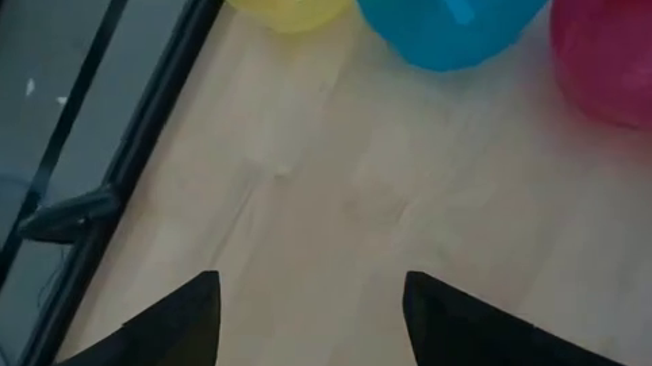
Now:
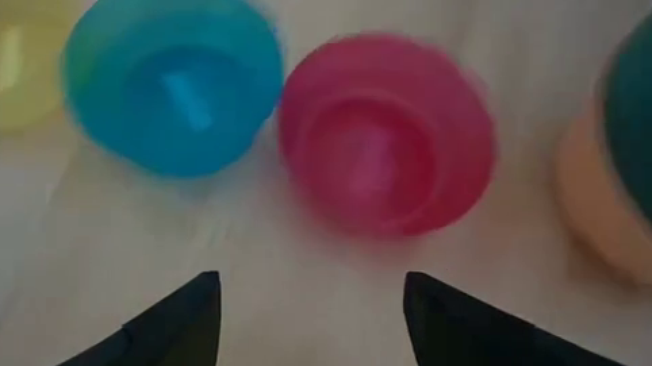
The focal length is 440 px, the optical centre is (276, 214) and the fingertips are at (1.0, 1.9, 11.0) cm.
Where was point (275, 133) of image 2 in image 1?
[546, 25]
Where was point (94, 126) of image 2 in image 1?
[377, 24]
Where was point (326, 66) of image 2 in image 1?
out of view
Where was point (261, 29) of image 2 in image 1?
out of view
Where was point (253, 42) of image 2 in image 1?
out of view
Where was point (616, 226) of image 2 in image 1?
out of view
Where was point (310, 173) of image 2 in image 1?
[580, 66]
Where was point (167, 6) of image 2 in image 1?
out of view
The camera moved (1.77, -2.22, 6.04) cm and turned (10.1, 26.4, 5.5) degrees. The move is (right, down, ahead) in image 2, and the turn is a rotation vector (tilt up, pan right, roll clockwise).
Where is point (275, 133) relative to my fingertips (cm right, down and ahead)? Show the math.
Same point in image 1: (546, 25)
Lens distortion: small, but the shift is too small to rely on once the turn is undone
Depth ≈ 27.6 cm
Right of the camera = (x − centre x) × depth / focal length = (275 − 276) × 27.6 / 440 = -0.1 cm
Down from the camera = (y − centre y) × depth / focal length = (133 − 214) × 27.6 / 440 = -5.1 cm
From the fingertips = (right, down, depth) − fingertips = (-0.1, -5.1, 27.6) − (1.0, 1.9, 11.0) = (-1.1, -7.0, 16.6) cm
If I closed now, would that point be between the fingertips? no
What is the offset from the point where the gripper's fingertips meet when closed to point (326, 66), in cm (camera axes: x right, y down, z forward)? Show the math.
Same point in image 1: out of view, so can't triangulate
Depth ≈ 25.2 cm
Right of the camera = (x − centre x) × depth / focal length = (326 − 276) × 25.2 / 440 = 2.9 cm
Down from the camera = (y − centre y) × depth / focal length = (66 − 214) × 25.2 / 440 = -8.5 cm
From the fingertips = (right, down, depth) − fingertips = (2.9, -8.5, 25.2) − (1.0, 1.9, 11.0) = (1.9, -10.4, 14.2) cm
If I closed now, would that point be between the fingertips? no
